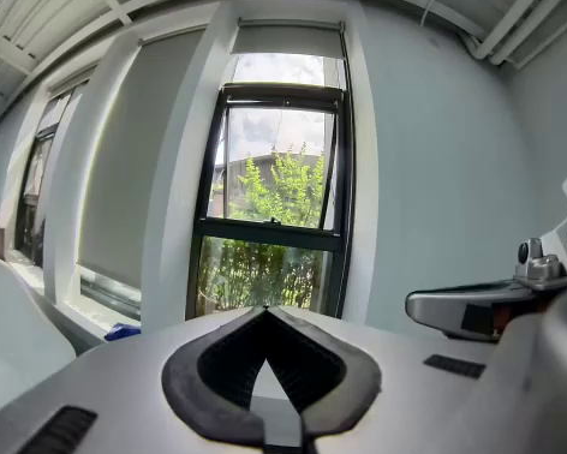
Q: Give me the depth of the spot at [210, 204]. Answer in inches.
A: 37.4 in
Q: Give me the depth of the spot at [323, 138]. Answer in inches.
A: 40.8 in
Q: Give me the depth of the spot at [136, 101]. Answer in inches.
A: 31.5 in
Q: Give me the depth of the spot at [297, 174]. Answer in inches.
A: 40.8 in
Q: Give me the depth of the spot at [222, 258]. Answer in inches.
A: 40.2 in
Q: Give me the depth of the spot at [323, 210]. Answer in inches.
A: 40.7 in
